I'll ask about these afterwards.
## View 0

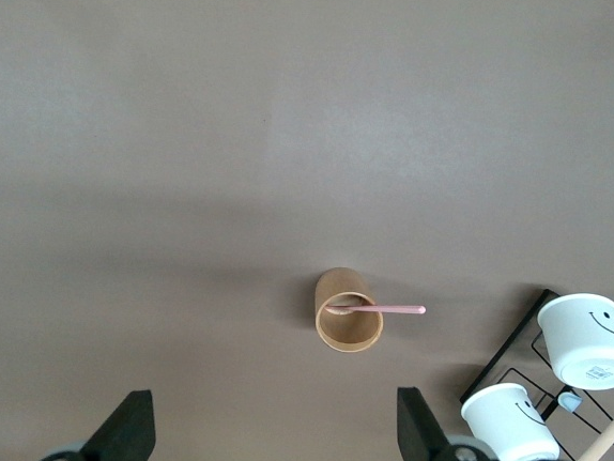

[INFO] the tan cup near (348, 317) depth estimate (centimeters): 56.5
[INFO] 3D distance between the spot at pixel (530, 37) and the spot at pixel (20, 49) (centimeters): 70.3
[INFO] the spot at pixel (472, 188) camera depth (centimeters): 60.3
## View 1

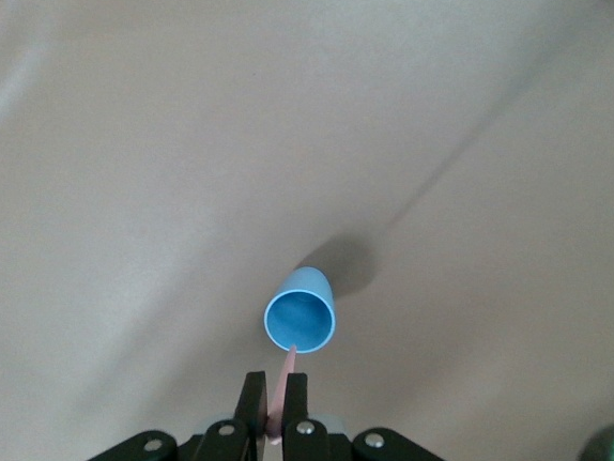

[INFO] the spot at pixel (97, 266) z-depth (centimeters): 56.7
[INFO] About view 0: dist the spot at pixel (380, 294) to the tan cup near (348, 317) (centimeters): 8.7
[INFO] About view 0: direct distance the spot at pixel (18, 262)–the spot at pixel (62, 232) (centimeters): 8.7
